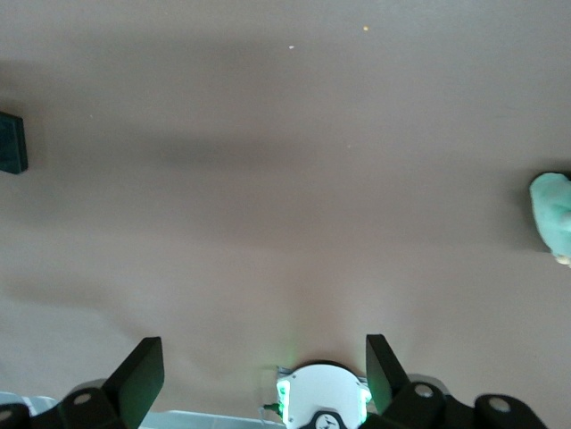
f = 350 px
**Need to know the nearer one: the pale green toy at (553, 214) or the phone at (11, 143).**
the pale green toy

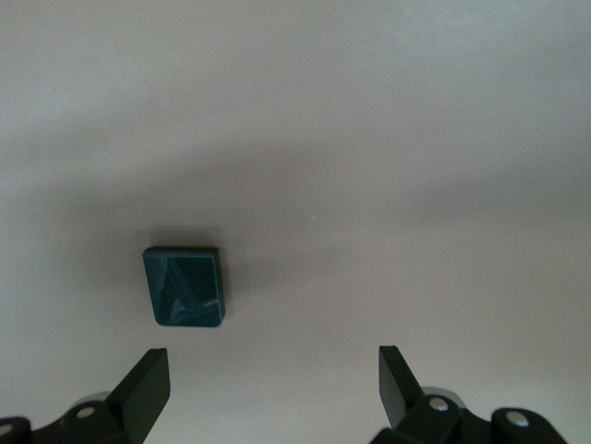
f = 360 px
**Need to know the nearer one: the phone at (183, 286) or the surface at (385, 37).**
the surface at (385, 37)

